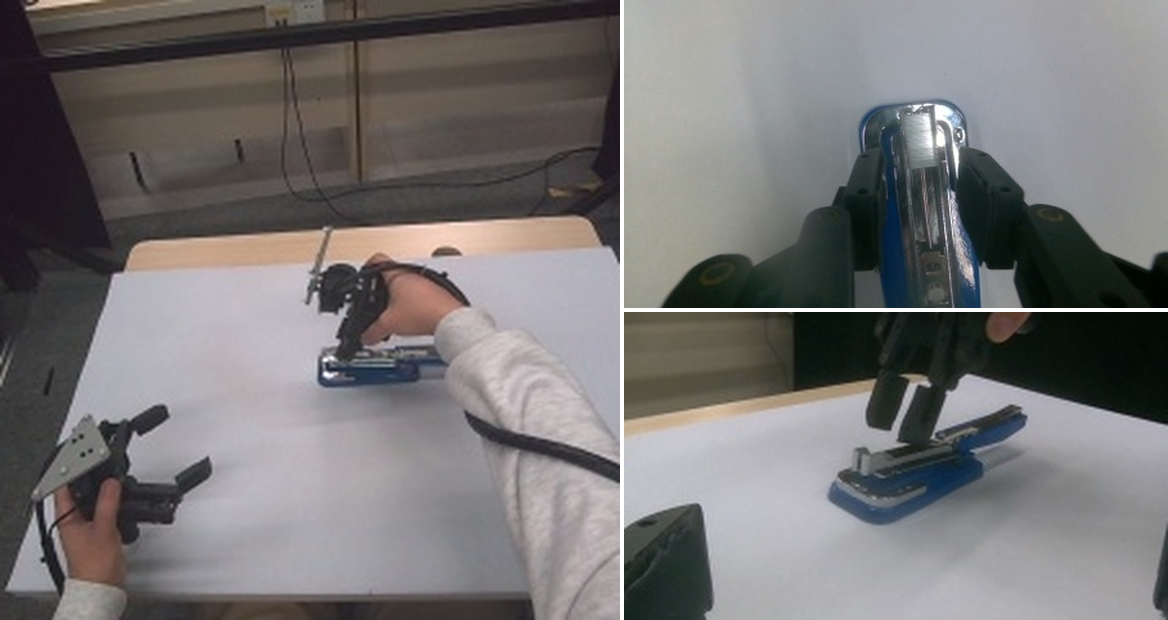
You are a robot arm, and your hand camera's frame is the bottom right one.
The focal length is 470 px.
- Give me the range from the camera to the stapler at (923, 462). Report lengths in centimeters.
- Approximately 34.6 centimeters.
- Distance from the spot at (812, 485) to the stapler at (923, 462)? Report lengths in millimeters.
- Around 83 millimeters, point to point.
